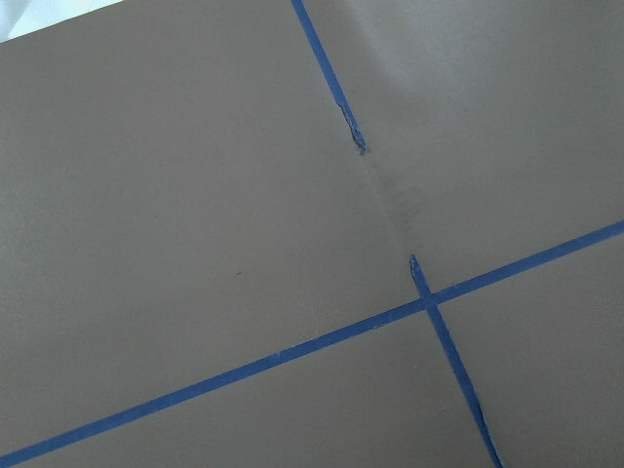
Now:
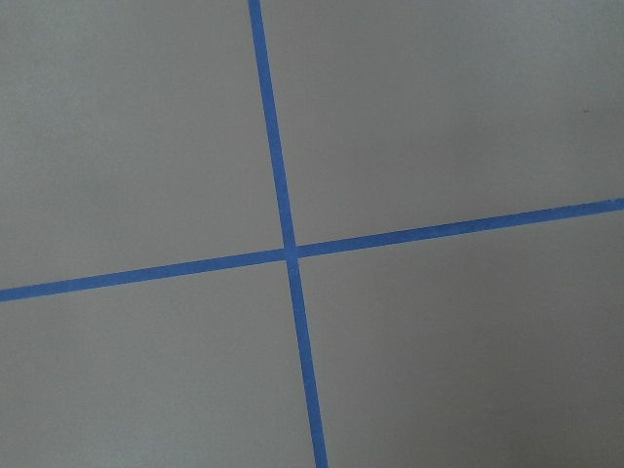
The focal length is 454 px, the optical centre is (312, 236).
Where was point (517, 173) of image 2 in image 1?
[182, 345]
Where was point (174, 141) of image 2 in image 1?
out of view
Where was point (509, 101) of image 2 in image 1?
[166, 279]
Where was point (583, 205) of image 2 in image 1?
[250, 364]
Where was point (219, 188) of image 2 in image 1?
out of view
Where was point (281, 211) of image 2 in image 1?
out of view
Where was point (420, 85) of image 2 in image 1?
[82, 280]
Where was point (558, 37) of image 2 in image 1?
[203, 211]
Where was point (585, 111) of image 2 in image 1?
[237, 273]
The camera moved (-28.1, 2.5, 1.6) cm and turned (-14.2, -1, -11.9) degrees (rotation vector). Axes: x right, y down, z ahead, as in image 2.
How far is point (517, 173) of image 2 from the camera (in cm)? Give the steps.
In image 1: (182, 345)
Lens distortion: small
With the camera's turn undone = (182, 345) rotated by (14.2, 1, 11.9) degrees = (185, 204)
Shift in x = 185 - 517 = -332 px
Pixels from centre = 185 - 312 = -127 px
Depth = (focal length · move right - pixels from centre · move ahead) / shift = (454 · (-28.1) - (-127) · 1.6) / (-332) = (-12757.4 - (-203.2)) / (-332) = -12554.2 / (-332) = 37.8 cm
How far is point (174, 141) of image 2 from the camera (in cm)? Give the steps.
In image 1: out of view, so can't triangulate
Depth ≈ 38.4 cm
